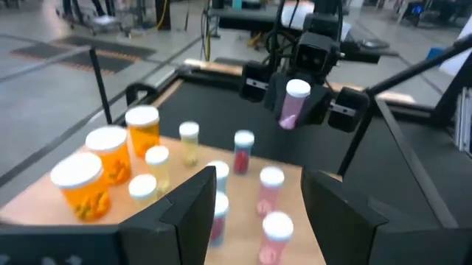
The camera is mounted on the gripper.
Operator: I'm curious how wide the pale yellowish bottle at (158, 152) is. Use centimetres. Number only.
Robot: 2.3
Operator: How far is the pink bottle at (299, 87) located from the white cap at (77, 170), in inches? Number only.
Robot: 10.0
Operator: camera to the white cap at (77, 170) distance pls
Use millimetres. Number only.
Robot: 248
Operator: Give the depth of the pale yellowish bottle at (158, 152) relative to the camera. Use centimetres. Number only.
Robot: 28.5
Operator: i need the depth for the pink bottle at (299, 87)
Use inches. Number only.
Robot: 10.6
